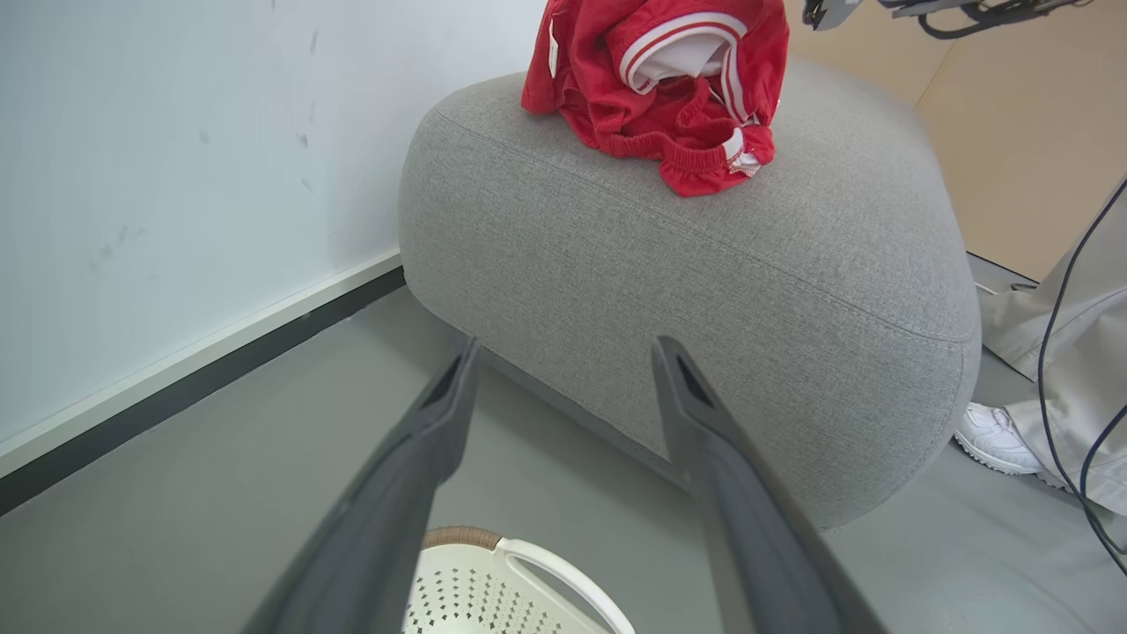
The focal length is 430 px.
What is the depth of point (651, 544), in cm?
45.9
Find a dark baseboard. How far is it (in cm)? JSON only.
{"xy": [176, 387], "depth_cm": 42.8}
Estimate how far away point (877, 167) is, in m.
0.41
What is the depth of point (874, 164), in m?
0.42
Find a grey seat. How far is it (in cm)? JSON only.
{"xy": [703, 264], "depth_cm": 32.3}
